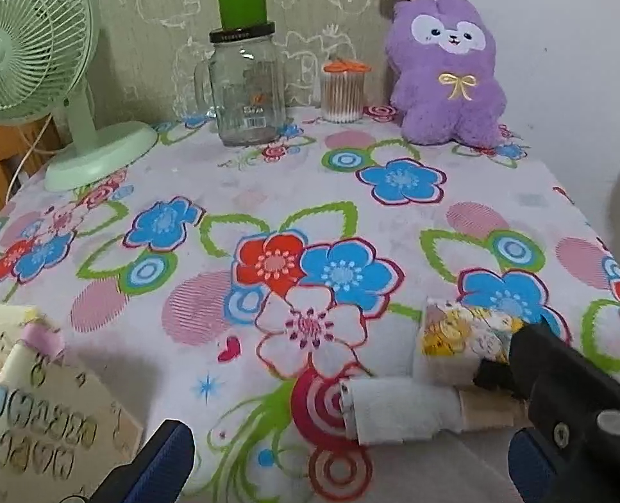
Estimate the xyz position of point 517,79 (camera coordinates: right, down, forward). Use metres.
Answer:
(0.302, -0.275, 0.501)

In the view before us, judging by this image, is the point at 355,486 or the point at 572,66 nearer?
the point at 355,486

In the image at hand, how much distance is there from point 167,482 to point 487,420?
0.484 ft

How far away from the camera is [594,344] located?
7.90 inches

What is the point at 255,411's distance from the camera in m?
0.19

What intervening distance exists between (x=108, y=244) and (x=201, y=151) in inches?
7.11

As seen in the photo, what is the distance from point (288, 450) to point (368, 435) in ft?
0.14

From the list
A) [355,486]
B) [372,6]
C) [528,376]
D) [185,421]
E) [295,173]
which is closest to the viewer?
[528,376]

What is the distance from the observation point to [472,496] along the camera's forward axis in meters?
0.14

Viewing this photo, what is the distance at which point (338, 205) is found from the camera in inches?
13.21

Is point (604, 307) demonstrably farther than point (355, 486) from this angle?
Yes

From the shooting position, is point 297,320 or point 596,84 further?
point 596,84

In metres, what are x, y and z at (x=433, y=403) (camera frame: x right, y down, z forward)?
(0.058, 0.071, 0.169)

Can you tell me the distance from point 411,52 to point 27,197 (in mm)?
528

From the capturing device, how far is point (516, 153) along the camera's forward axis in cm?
41.6

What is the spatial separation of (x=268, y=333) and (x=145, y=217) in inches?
7.78

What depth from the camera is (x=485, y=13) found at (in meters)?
0.45

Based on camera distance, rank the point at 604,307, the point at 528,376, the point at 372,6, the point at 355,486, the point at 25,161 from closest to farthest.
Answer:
1. the point at 528,376
2. the point at 355,486
3. the point at 604,307
4. the point at 372,6
5. the point at 25,161

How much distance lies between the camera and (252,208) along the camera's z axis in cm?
34.1

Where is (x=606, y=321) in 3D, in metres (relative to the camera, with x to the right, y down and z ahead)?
(0.205, 0.041, 0.214)

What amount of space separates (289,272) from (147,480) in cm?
20.0

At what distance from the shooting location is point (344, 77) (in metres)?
0.45

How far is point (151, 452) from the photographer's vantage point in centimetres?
8.7
